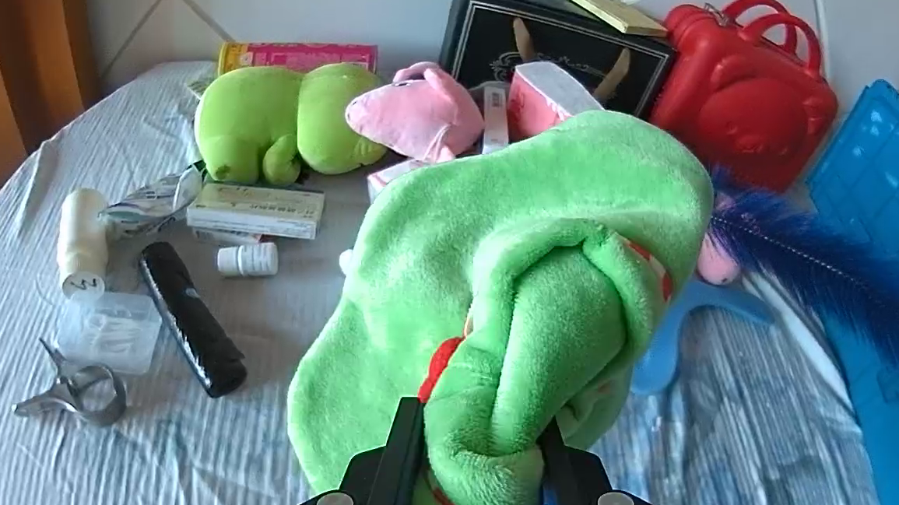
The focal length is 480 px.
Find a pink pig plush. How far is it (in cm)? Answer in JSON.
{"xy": [423, 115], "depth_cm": 38.5}
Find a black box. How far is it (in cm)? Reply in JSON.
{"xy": [479, 45], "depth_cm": 52.1}
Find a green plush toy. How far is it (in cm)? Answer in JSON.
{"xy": [267, 115], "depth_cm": 40.9}
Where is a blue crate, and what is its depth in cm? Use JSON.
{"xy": [885, 178], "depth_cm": 40.5}
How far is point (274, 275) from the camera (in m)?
0.40
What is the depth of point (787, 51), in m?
0.54
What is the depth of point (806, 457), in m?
0.41
